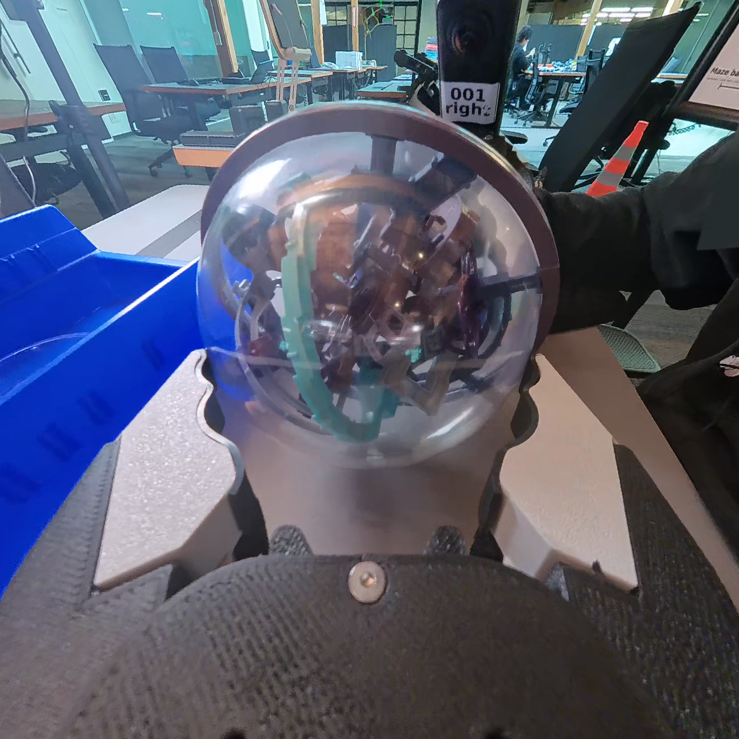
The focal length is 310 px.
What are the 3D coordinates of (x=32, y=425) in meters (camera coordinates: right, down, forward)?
(-0.157, 0.026, 0.145)

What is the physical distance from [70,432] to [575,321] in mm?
419

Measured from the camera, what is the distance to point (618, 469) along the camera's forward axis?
0.07 meters

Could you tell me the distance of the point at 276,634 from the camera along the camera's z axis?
44 millimetres

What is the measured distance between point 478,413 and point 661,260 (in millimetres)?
342

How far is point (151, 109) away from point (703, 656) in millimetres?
4691

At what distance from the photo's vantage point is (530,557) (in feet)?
0.20

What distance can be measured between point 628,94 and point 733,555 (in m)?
1.06

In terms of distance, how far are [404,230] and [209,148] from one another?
786 millimetres

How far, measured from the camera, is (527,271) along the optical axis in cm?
10.9

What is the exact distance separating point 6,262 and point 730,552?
0.58 m

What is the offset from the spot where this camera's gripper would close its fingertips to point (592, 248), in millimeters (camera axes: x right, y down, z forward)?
(230, -111, 168)

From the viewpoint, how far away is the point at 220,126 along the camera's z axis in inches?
151.63

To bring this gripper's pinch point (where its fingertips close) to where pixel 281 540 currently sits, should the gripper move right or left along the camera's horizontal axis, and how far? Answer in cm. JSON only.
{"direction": "left", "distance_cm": 1.7}

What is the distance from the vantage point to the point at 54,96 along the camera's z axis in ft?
12.08

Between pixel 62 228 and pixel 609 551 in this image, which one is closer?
pixel 609 551

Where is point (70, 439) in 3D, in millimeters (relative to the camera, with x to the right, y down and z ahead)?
(-159, 37, 165)

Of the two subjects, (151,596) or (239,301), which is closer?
(151,596)

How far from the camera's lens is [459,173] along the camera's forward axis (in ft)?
0.33

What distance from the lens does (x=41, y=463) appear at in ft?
0.50

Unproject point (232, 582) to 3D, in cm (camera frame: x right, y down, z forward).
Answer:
(-2.2, 3.4, 5.0)

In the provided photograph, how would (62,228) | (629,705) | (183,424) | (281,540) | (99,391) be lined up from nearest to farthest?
(629,705)
(281,540)
(183,424)
(99,391)
(62,228)

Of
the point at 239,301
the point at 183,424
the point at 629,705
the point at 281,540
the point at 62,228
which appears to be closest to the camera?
the point at 629,705

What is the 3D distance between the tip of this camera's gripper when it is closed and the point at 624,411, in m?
0.24

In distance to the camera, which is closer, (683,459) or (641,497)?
(641,497)

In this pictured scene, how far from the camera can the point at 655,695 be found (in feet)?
0.14

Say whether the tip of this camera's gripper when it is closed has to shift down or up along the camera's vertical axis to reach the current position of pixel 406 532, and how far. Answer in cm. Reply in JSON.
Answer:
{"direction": "down", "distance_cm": 11.4}
